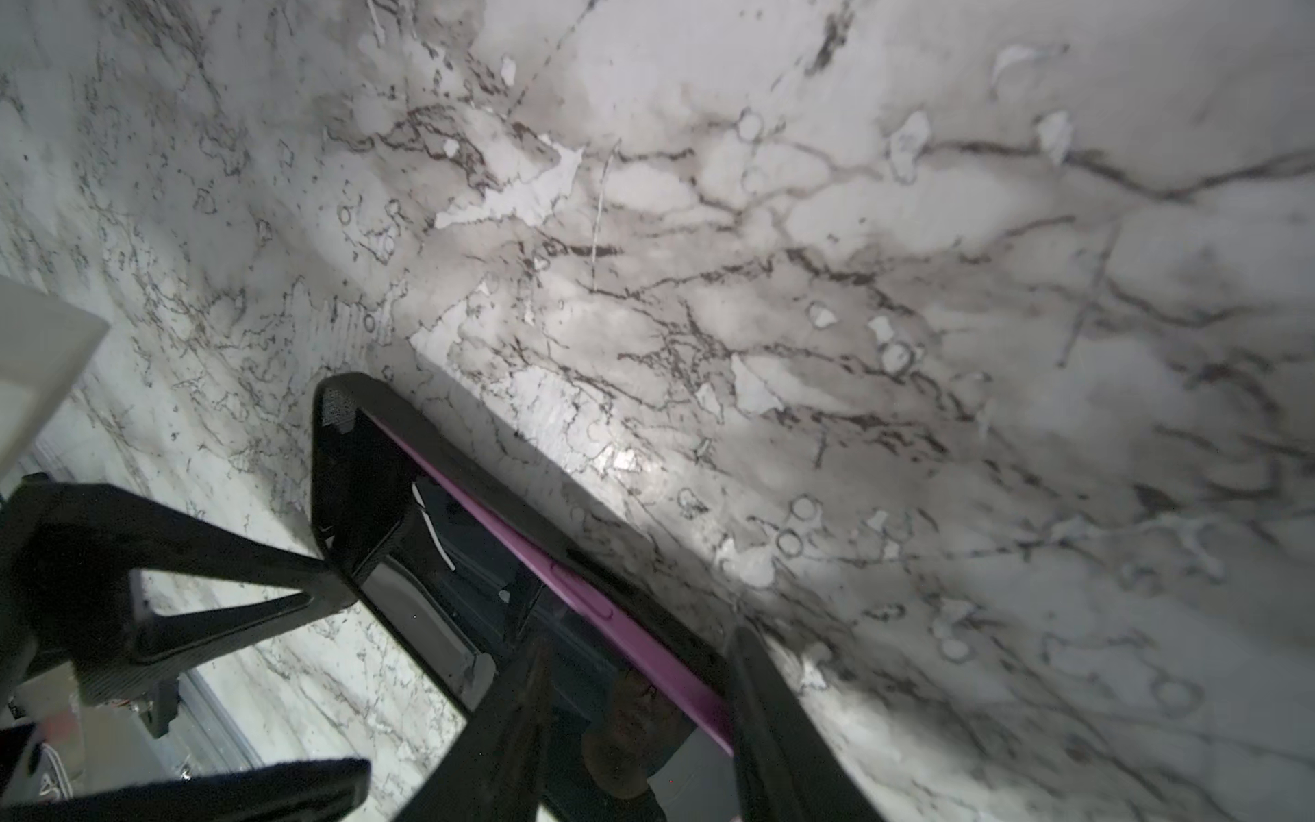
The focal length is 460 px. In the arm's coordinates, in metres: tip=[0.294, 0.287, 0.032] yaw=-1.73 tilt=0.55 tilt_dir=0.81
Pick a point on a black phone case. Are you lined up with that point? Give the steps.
Black phone case: pixel (542, 522)
Spot straight below the gripper: (644, 643)
Offset right in the picture ~ -0.035 m
Offset up in the picture ~ 0.015 m
Picture right, in the arm's axes = (cos(yaw), sin(yaw)) = (cos(-1.73), sin(-1.73)) = (-0.159, -0.987)
Picture up, in the arm's axes = (-sin(yaw), cos(yaw)) = (0.987, -0.159)
Move = offset right * picture right + offset up * picture up = -0.035 * (-0.159, -0.987) + 0.015 * (0.987, -0.159) = (0.020, 0.032) m
Goal = tip + move = (0.294, 0.287) + (0.020, 0.032) = (0.314, 0.319) m
Distance to move = sqrt(0.020**2 + 0.032**2) = 0.038 m
Lined up (within 0.02 m)? 0.038 >= 0.02, so no
